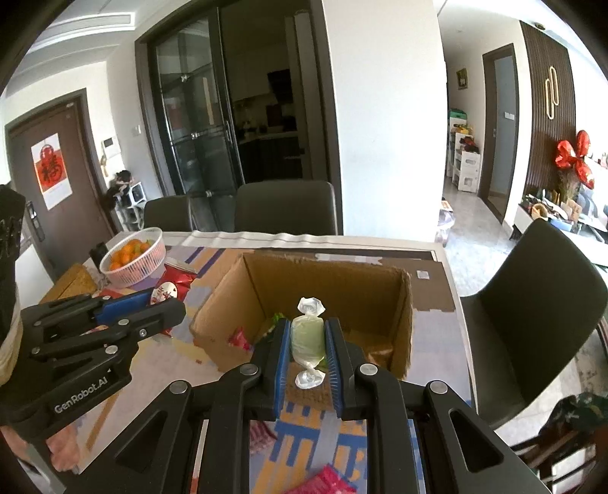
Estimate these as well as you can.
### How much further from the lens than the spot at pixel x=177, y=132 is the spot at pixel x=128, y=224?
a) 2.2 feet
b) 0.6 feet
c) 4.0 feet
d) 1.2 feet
d) 1.2 feet

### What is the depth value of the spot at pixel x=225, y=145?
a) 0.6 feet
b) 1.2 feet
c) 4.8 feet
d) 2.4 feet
c) 4.8 feet

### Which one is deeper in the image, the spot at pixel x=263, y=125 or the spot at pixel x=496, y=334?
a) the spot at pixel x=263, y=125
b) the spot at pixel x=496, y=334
a) the spot at pixel x=263, y=125

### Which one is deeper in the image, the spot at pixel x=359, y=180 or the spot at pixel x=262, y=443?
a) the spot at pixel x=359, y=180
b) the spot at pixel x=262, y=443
a) the spot at pixel x=359, y=180

